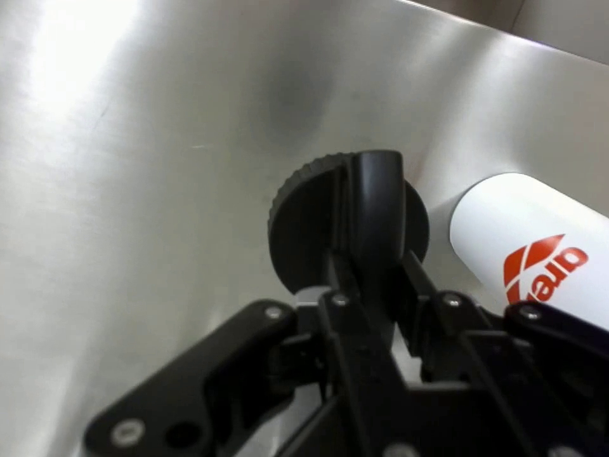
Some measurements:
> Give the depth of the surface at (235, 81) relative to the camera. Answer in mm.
353mm
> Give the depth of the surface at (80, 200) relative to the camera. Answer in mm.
379mm
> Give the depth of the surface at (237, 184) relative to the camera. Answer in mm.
383mm
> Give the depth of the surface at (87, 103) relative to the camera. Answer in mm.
351mm
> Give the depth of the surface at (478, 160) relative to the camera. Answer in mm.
389mm
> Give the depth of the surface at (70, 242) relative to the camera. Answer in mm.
392mm
